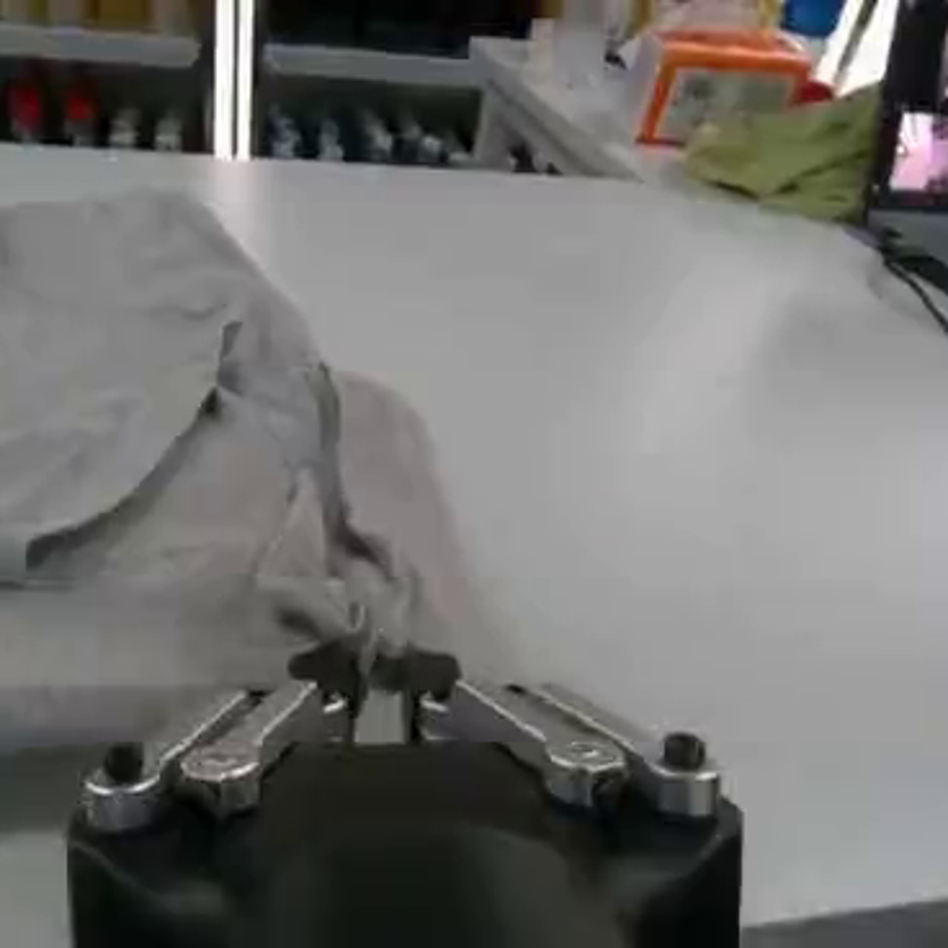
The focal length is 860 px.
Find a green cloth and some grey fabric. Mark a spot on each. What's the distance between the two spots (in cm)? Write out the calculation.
Green cloth: pixel (789, 155), depth ≈ 70.1 cm
Grey fabric: pixel (96, 552), depth ≈ 29.4 cm
Offset in the image plane ≈ 53.9 cm
Depth offset = 70.1 − 29.4 = 40.7 cm
Straight-line distance = √(offset in the image plane² + depth offset²) = √(53.9² + 40.7²) = 67.5 cm
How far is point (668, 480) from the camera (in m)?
0.378
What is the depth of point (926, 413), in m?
0.456
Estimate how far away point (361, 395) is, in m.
0.378
